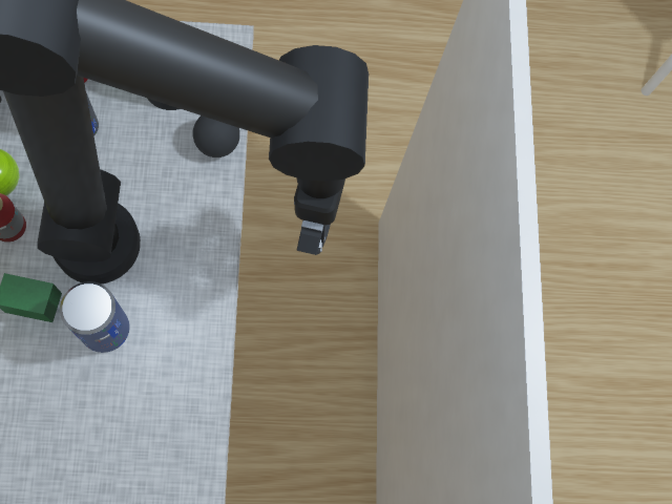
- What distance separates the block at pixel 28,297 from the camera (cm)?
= 108.9
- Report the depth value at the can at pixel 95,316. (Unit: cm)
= 101.6
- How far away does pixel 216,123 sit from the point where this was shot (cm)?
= 116.7
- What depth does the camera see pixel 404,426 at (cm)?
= 158.9
